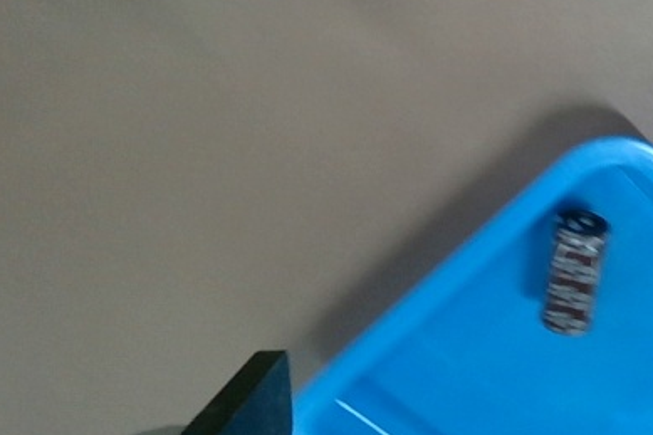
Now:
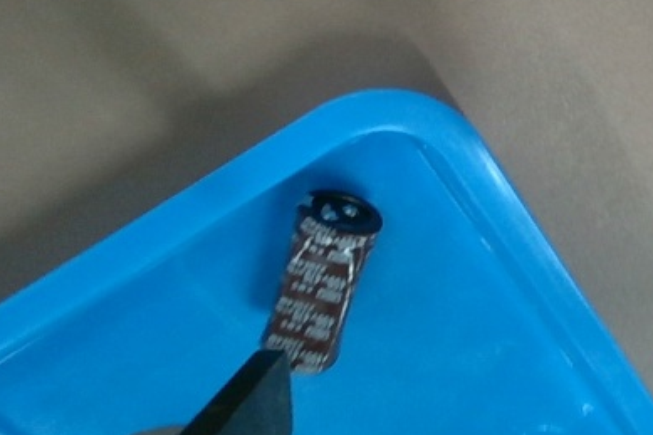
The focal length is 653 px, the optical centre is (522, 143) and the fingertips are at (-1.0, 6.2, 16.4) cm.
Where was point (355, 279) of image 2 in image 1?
[599, 266]
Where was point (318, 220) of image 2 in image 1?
[568, 230]
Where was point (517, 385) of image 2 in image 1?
out of view
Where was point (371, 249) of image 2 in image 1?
[606, 245]
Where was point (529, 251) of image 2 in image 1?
out of view
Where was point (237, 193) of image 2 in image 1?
[512, 225]
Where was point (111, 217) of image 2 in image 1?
[437, 252]
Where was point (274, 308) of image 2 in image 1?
[547, 292]
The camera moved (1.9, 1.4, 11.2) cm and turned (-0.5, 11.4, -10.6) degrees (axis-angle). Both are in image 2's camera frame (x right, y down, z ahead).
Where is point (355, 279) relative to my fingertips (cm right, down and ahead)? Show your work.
Same point in image 1: (599, 266)
Lens distortion: small
Without the rotation = (599, 266) rotated by (0.5, -11.4, 10.6) degrees = (446, 260)
Parallax in x = 446 − 355 = 91 px
Pixels from centre = 446 − 522 = -76 px
Depth = (focal length × move right − pixels from centre × move ahead) / parallax = (653 × 1.9 − (-76) × 11.2) / 91 = (1240.7 − (-851.2)) / 91 = 2091.9 / 91 = 23.0 cm
Right of the camera = (x − centre x) × depth / focal length = (355 − 522) × 23.0 / 653 = -5.9 cm
Down from the camera = (y − centre y) × depth / focal length = (279 − 143) × 23.0 / 653 = 4.8 cm
From the fingertips = (right, down, depth) − fingertips = (-5.9, 4.8, 23.0) − (-1.0, 6.2, 16.4) = (-4.9, -1.4, 6.6) cm
Is that point where the fingertips would close? no
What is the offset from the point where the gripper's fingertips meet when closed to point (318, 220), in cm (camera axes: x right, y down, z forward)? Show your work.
Same point in image 1: (568, 230)
Lens distortion: small
Without the rotation = (568, 230) rotated by (0.5, -11.4, 10.6) degrees = (422, 220)
Parallax in x = 422 − 318 = 104 px
Pixels from centre = 422 − 522 = -100 px
Depth = (focal length × move right − pixels from centre × move ahead) / parallax = (653 × 1.9 − (-100) × 11.2) / 104 = (1240.7 − (-1120)) / 104 = 2360.7 / 104 = 22.7 cm
Right of the camera = (x − centre x) × depth / focal length = (318 − 522) × 22.7 / 653 = -7.1 cm
Down from the camera = (y − centre y) × depth / focal length = (220 − 143) × 22.7 / 653 = 2.7 cm
From the fingertips = (right, down, depth) − fingertips = (-7.1, 2.7, 22.7) − (-1.0, 6.2, 16.4) = (-6.1, -3.5, 6.3) cm
Is that point where the fingertips would close? no
